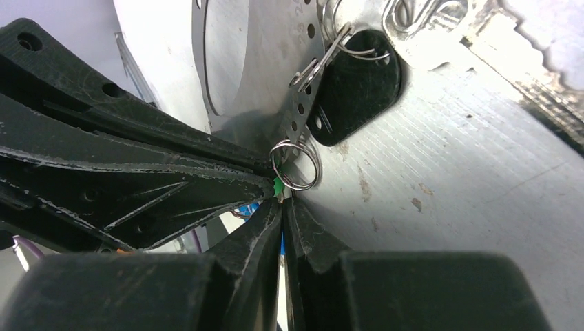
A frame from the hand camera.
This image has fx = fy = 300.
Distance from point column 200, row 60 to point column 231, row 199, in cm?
11.3 cm

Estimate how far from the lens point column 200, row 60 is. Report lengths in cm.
20.1 cm

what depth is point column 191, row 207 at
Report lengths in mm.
144 mm

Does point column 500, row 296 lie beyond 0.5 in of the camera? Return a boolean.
True

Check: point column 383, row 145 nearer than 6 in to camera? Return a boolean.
True

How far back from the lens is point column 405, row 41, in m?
0.071 m

